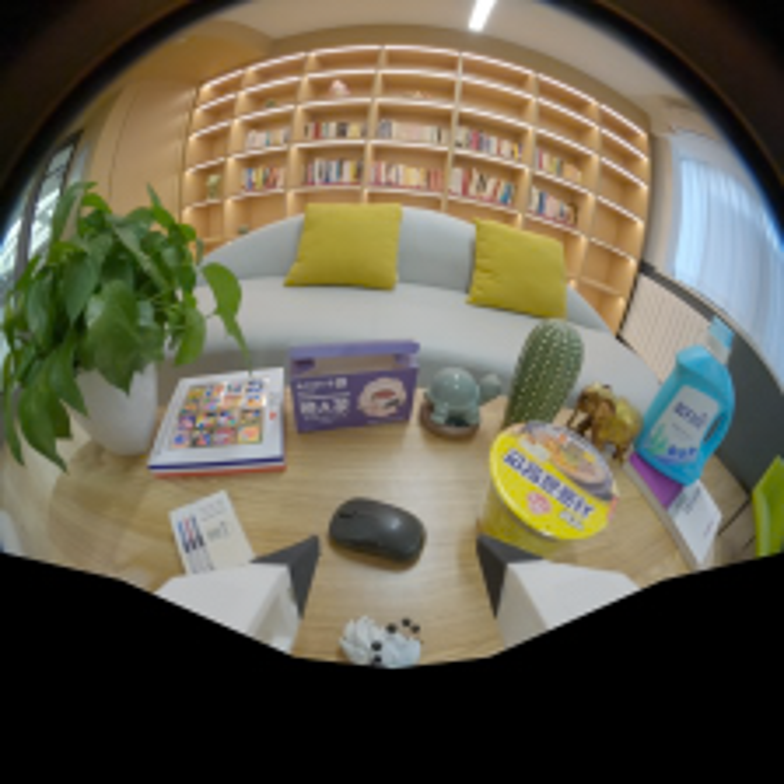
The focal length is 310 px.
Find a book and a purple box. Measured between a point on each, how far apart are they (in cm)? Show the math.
Book: at (222, 421), depth ≈ 36.1 cm
Purple box: at (351, 386), depth ≈ 37.4 cm
Offset across the image ≈ 18.2 cm
Depth offset = 37.4 - 36.1 = 1.3 cm
Distance = √(offset across the image² + depth offset²) = √(18.2² + 1.3²) = 18.2 cm
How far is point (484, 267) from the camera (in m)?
0.991
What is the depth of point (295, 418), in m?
0.380
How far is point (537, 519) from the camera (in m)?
0.206
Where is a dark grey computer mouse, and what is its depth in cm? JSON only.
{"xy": [376, 530], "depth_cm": 26.0}
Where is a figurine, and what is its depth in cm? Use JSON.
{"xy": [456, 400], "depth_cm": 38.6}
